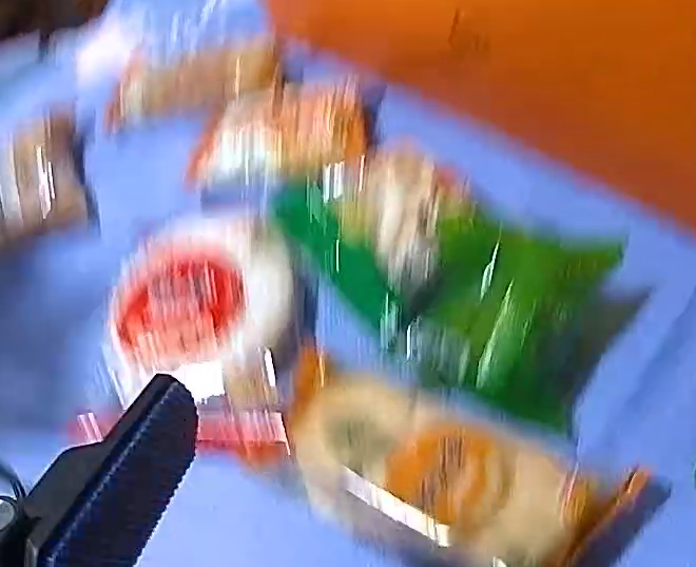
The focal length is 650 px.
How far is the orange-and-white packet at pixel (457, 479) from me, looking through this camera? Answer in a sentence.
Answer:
In camera coordinates, the orange-and-white packet at pixel (457, 479) has a depth of 16.0 cm.
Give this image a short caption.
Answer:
Blurred snack packets on a blue surface
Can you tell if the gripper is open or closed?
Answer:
No, only one dark finger is clearly in view, so it's hard to tell.
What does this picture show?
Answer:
A blurry view of several colourful snack packets lying on a blue surface, with a dark gripper finger at the lower left and something orange at the upper right.
